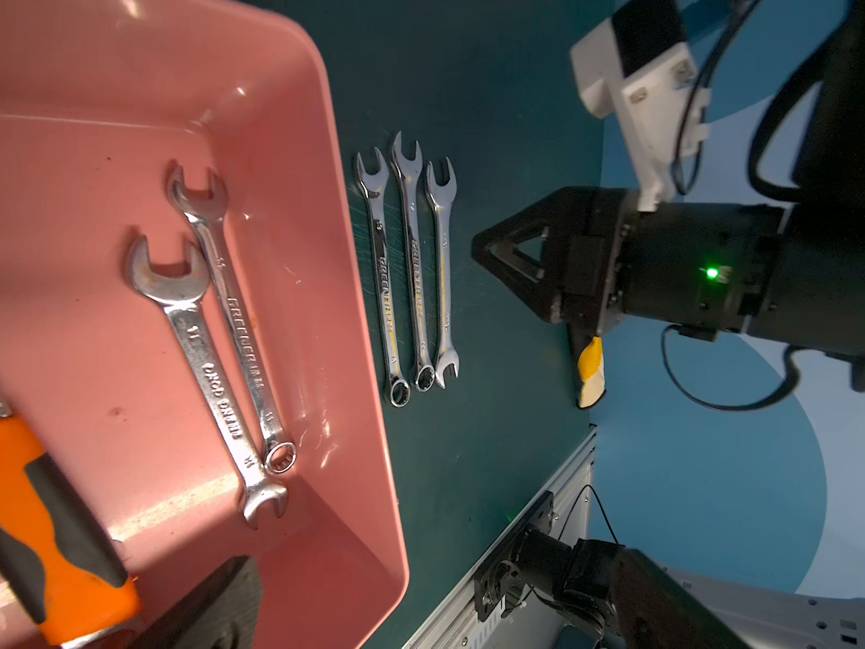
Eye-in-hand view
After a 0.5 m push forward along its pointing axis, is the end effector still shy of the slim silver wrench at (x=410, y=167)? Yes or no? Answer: no
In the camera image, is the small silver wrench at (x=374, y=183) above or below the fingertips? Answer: above
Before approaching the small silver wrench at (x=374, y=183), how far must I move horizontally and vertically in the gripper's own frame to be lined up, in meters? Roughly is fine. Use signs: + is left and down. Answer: 0.04, -0.06
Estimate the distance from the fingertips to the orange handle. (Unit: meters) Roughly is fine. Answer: 0.15
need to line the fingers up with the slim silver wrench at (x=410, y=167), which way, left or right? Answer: left
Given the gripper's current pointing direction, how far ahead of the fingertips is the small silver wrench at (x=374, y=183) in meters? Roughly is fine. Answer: 0.19
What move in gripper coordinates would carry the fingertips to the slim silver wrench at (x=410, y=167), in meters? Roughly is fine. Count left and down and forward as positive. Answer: 0.02, -0.07, 0.21
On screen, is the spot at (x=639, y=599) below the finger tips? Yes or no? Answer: yes
